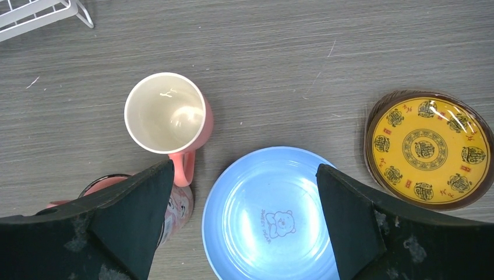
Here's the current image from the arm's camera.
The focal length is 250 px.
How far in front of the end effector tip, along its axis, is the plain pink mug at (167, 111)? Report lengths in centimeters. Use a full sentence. In the gripper's forward direction, the gap from the tips to the plain pink mug at (167, 111) measures 15.4 cm.
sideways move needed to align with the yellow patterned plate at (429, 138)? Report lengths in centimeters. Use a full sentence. Taken left-right from the claw, the yellow patterned plate at (429, 138) is located 24.0 cm to the right.
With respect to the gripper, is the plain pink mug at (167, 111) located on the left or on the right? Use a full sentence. The plain pink mug at (167, 111) lies to the gripper's left.
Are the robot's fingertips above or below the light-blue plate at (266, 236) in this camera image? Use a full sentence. The robot's fingertips appear above the light-blue plate at (266, 236) in the camera image.
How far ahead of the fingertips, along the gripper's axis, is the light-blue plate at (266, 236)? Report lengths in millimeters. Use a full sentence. The axial distance from the jaws to the light-blue plate at (266, 236) is 31 mm.
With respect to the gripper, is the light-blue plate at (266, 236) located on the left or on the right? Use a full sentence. From the hand's current position, the light-blue plate at (266, 236) is to the right.
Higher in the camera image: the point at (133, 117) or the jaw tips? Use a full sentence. The point at (133, 117) is higher in the camera image.
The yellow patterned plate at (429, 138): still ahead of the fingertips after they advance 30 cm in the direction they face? Nope.
